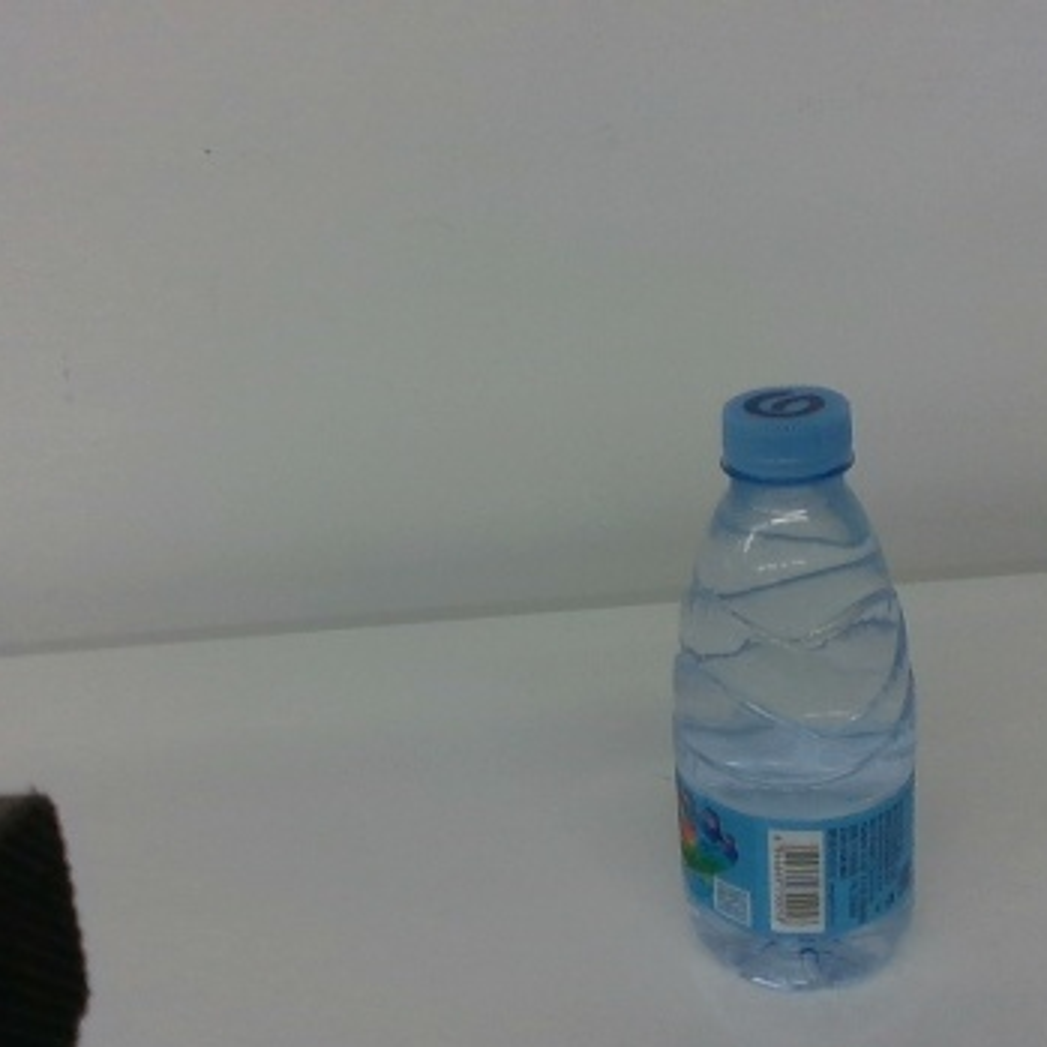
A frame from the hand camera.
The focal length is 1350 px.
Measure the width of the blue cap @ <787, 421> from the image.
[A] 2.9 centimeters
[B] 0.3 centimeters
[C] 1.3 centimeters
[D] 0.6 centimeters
[A]
